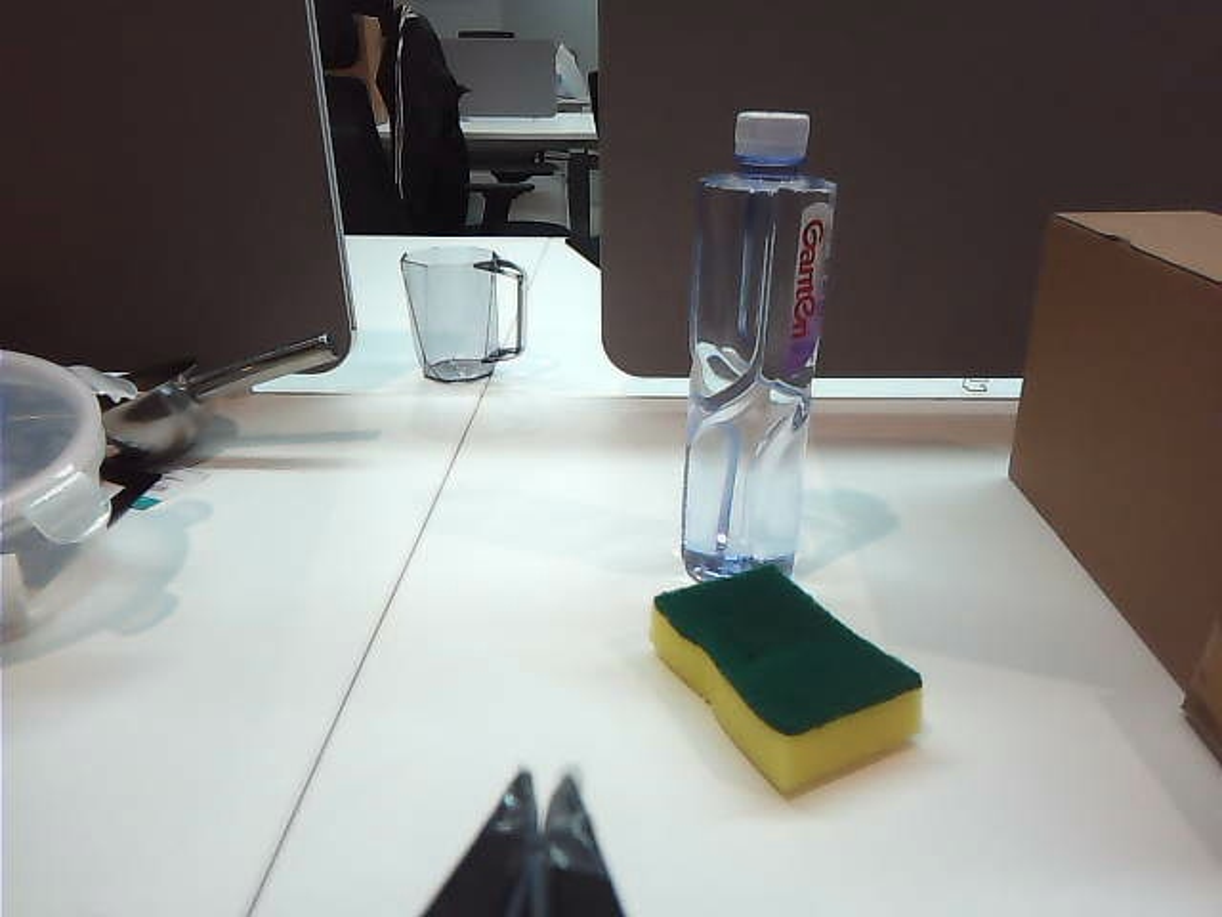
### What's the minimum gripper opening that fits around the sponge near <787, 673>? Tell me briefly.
The breadth of the sponge near <787, 673> is about 0.071 m.

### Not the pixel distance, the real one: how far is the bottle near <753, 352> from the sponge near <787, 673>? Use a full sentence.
The segment joining the bottle near <753, 352> and the sponge near <787, 673> has a length of 0.147 m.

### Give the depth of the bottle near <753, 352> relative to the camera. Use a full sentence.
The bottle near <753, 352> has a depth from the camera of 0.404 m.

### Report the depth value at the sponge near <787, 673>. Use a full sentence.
The estimated depth of the sponge near <787, 673> from the camera is 0.350 m.

